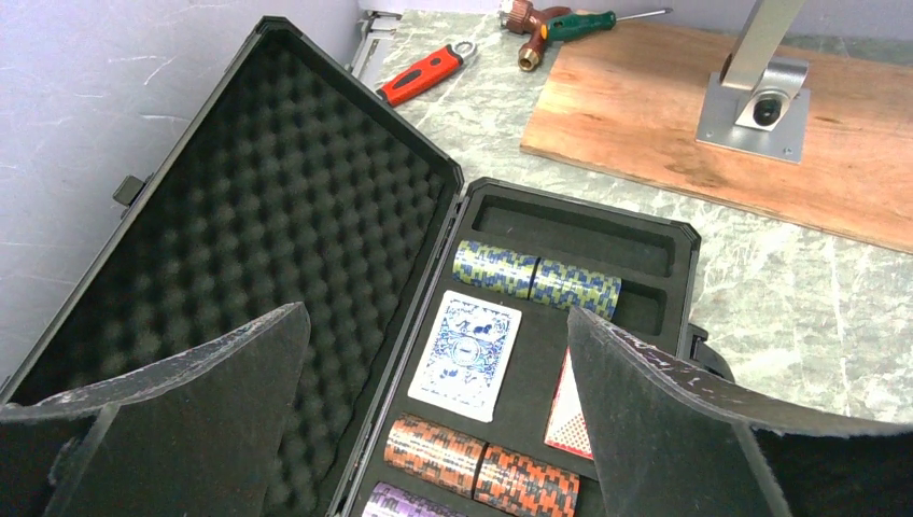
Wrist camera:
Input: Set the gripper width for the blue-backed card deck at (461, 371): how wide is it in cm?
Output: 6.5 centimeters
Input: What's the distance from my viewpoint to the blue-backed card deck at (461, 371) in cm?
Output: 36.1 centimeters
